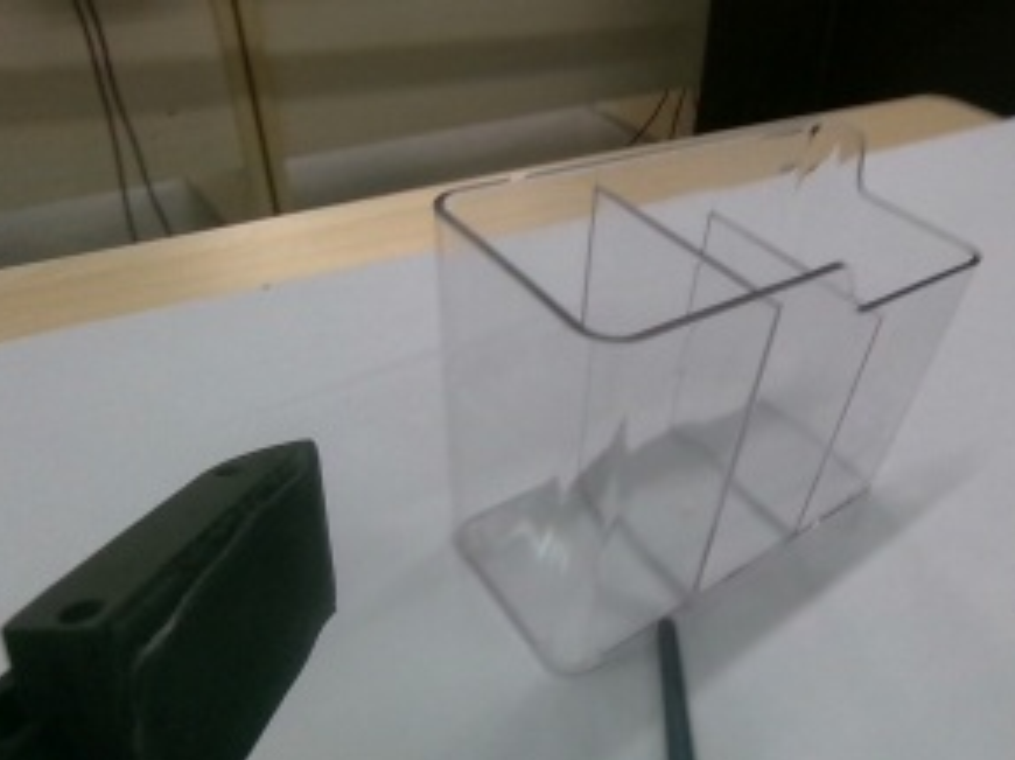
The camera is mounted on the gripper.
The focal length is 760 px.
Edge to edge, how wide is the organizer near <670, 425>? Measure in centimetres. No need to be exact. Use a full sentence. In reality, the organizer near <670, 425> is 13 centimetres wide.
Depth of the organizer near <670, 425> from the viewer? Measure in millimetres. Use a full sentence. The organizer near <670, 425> has a depth from the camera of 147 millimetres.
